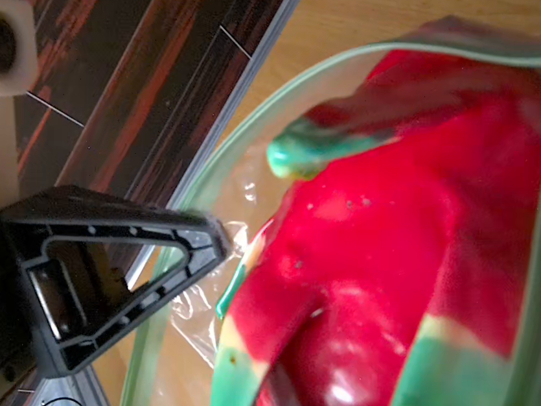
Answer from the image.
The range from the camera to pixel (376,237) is 9.6 centimeters.
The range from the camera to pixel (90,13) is 57.0 centimeters.
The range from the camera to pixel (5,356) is 14.3 centimeters.
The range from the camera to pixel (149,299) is 15.8 centimeters.
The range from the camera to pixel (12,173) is 17.4 centimeters.
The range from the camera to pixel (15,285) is 15.0 centimeters.
